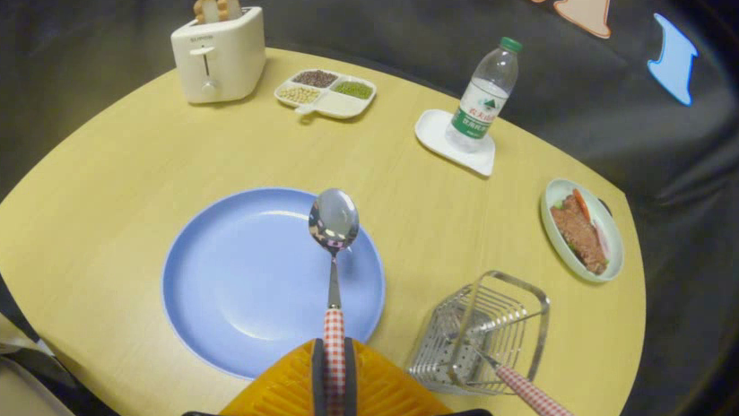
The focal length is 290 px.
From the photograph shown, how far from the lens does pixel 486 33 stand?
0.504 m

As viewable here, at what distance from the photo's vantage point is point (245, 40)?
35.4 cm

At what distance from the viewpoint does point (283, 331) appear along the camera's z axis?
9.31 inches

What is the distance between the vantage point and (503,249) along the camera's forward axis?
359 millimetres

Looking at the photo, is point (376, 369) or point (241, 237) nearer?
point (376, 369)

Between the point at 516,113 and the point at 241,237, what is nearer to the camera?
the point at 241,237

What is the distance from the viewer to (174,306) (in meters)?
0.206

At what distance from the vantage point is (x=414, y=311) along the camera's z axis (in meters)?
0.287

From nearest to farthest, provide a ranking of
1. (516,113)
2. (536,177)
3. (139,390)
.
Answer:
(139,390)
(536,177)
(516,113)

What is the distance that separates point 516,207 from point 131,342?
53.4cm

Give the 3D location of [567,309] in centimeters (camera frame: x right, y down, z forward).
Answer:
(28.3, 15.3, 31.9)

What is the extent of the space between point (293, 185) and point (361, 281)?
0.163m

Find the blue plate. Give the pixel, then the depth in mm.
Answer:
[242,289], 252 mm

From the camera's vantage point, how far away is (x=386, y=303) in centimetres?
28.6

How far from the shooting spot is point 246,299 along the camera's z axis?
0.247 m

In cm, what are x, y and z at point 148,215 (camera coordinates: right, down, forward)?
(-26.8, 0.6, 28.5)

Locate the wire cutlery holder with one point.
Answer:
[483,333]

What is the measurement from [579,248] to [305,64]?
2.167ft

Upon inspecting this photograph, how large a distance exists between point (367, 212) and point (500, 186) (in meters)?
0.232
